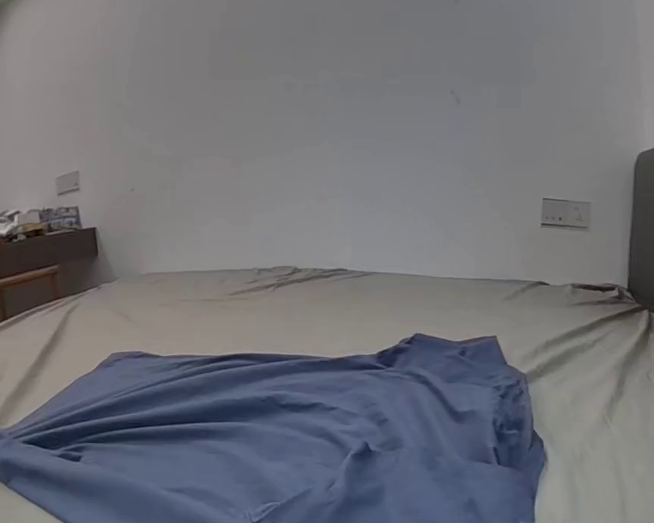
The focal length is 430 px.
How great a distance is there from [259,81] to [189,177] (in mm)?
481

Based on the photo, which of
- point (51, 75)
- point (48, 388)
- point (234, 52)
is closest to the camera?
point (48, 388)

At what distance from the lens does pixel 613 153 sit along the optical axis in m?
1.288

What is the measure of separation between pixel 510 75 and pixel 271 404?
1398 mm

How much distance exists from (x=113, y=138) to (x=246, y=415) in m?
1.788

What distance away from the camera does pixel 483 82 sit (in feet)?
4.569

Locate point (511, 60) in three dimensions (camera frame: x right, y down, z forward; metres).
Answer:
(0.618, -0.743, 1.354)

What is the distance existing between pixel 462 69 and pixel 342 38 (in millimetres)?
443

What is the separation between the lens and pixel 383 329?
81.7 centimetres

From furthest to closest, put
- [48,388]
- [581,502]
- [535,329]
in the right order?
[535,329], [48,388], [581,502]

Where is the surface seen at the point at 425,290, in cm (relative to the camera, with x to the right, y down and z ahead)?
(28.0, 7.8, 121.0)

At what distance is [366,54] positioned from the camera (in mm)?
1490

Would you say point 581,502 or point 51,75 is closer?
point 581,502

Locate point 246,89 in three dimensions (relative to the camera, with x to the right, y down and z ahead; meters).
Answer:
(-0.315, -0.688, 1.624)

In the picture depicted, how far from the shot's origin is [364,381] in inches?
22.03

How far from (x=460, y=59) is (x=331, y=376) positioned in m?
1.296

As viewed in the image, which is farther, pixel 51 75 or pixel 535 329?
pixel 51 75

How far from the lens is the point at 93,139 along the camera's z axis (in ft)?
6.066

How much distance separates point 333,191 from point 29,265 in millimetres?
1290

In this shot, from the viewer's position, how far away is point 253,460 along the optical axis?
37.6cm

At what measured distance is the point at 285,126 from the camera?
160.3 centimetres

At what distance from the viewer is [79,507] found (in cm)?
28.3
